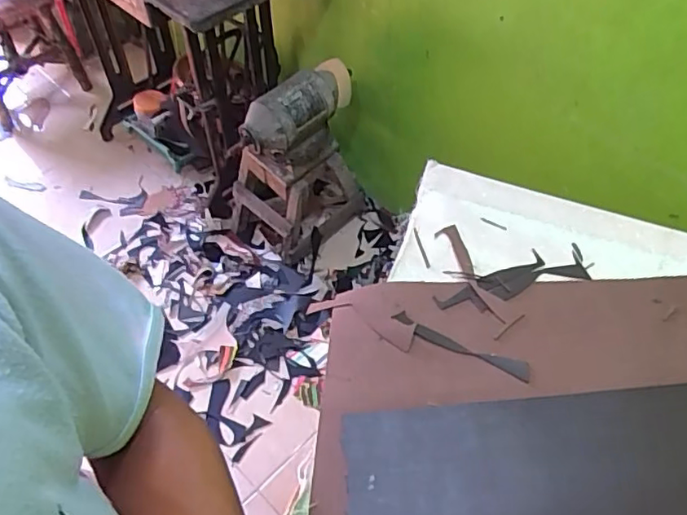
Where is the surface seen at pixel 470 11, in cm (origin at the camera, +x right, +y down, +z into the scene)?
(26.7, -51.6, 123.1)

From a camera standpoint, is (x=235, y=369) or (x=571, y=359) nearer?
(x=571, y=359)

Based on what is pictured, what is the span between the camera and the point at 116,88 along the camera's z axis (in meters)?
1.902

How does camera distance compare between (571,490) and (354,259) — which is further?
(354,259)

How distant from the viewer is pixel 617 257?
76.9cm

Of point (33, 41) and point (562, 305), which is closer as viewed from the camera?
point (562, 305)

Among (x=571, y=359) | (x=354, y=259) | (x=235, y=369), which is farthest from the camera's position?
(x=354, y=259)

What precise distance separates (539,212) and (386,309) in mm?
265

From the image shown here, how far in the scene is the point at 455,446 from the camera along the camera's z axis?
2.020 ft

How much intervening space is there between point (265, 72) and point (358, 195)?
437 millimetres

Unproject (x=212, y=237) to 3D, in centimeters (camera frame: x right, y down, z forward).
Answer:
(-38.5, -5.9, 173.9)

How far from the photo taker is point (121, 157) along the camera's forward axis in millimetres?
2039

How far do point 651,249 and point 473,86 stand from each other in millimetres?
731

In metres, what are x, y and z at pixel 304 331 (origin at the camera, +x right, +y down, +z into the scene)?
(-0.102, 0.193, 1.549)

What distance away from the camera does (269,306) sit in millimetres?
1590

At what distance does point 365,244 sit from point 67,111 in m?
1.235

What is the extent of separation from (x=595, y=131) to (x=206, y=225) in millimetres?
1100

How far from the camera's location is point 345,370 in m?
0.670

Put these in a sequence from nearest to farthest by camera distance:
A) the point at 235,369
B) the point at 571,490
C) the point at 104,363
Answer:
1. the point at 104,363
2. the point at 571,490
3. the point at 235,369

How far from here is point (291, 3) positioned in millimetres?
1461

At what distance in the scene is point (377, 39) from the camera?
1.464m

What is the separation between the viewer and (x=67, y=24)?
2100mm

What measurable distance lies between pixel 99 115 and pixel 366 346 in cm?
177.0
